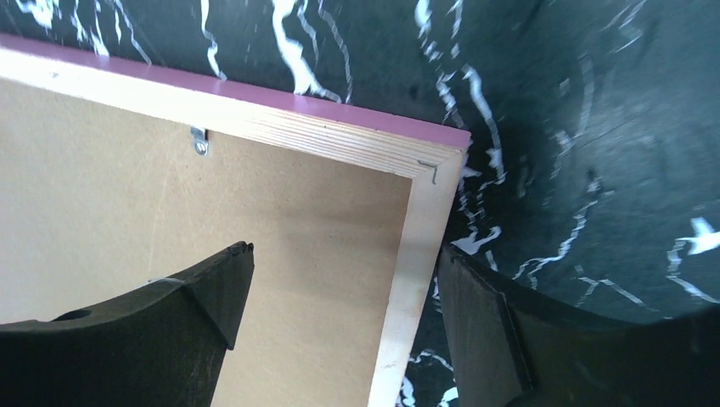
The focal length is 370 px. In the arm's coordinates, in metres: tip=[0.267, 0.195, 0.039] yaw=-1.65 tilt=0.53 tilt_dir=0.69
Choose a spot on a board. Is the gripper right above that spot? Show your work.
Board: pixel (323, 178)
Going straight down, the gripper lands at: (357, 229)
Offset right in the picture: about -0.014 m
Offset up in the picture: about 0.023 m
Picture right, in the arm's axes = (cos(yaw), sin(yaw)) = (cos(-1.65), sin(-1.65)) = (-0.079, -0.997)
Picture up, in the arm's axes = (-sin(yaw), cos(yaw)) = (0.997, -0.079)
Move = offset right * picture right + offset up * picture up = -0.014 * (-0.079, -0.997) + 0.023 * (0.997, -0.079) = (0.024, 0.012) m
Target = tip + move = (0.267, 0.195) + (0.024, 0.012) = (0.291, 0.207) m
Length of the move = sqrt(0.024^2 + 0.012^2) = 0.027 m
Lined up (within 0.02 m)? 0.027 >= 0.02, so no
